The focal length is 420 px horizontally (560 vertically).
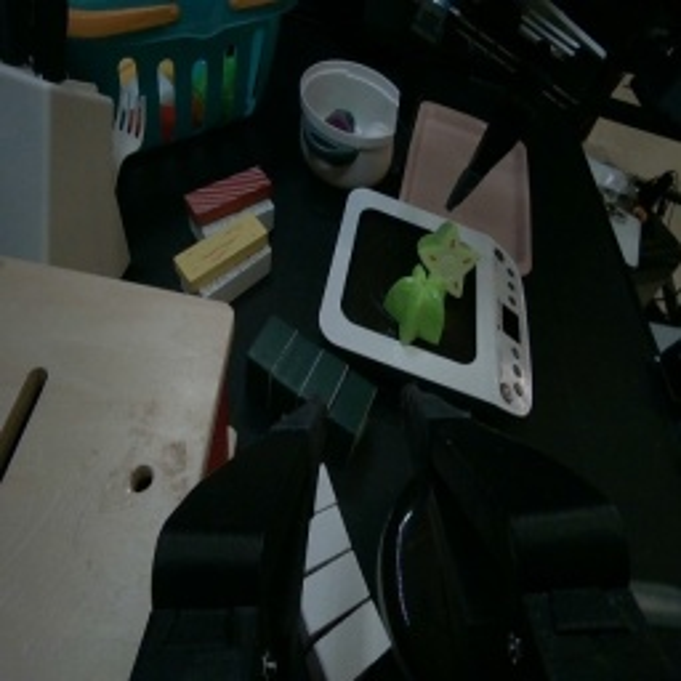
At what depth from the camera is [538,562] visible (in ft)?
0.23

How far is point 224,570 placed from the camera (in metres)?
0.07

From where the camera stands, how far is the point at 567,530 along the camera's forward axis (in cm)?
7.1

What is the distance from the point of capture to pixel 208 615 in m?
0.07

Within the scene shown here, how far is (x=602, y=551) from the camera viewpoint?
0.07 m

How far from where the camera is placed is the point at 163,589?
0.07 m

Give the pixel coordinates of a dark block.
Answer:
[317,376]
